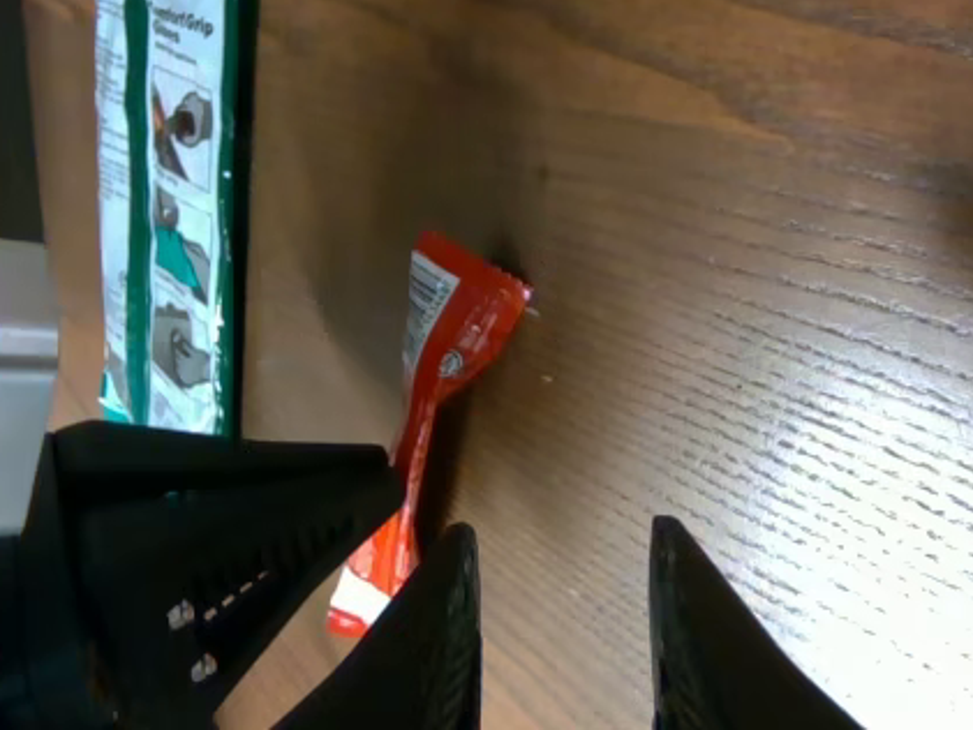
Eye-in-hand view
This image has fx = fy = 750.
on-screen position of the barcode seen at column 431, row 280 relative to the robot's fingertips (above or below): Above.
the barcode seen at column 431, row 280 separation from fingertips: 0.12 metres.
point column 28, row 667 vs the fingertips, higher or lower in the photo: Lower.
